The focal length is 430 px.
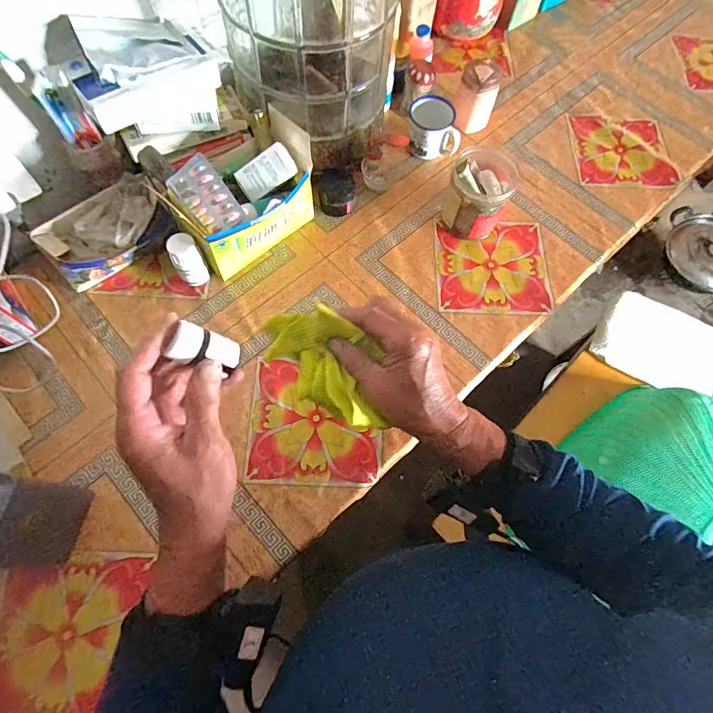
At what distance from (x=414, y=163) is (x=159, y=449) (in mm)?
547

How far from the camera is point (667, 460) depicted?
85.5 centimetres

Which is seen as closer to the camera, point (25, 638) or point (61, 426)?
point (25, 638)

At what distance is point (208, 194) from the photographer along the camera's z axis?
488mm

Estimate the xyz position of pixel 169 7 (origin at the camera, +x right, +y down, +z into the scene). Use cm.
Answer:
(-21.3, -39.6, 48.8)

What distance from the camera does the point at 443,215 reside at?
0.616 metres

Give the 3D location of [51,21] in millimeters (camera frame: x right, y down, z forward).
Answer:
(-310, -341, 436)

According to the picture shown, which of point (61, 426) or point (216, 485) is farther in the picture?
point (61, 426)

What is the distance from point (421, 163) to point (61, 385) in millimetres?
571

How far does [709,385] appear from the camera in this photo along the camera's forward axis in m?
1.102

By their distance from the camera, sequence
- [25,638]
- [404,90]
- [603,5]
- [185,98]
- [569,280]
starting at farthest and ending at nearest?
1. [603,5]
2. [404,90]
3. [569,280]
4. [185,98]
5. [25,638]

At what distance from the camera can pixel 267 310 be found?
21.88 inches

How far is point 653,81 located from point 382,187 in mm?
517

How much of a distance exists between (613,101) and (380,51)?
46.0cm

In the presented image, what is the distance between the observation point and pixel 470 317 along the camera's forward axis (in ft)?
1.860

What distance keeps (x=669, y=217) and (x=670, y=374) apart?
2.620 feet

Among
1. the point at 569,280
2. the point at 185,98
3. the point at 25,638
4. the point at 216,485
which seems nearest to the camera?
the point at 216,485

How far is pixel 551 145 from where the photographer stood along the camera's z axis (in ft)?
2.206

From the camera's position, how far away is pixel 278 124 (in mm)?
525

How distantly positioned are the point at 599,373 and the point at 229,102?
1.008 meters

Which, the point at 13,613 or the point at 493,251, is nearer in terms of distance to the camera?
the point at 13,613

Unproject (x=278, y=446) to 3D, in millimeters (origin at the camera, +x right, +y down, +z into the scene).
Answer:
(-91, 104, 499)

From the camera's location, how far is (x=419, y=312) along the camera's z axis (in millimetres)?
566
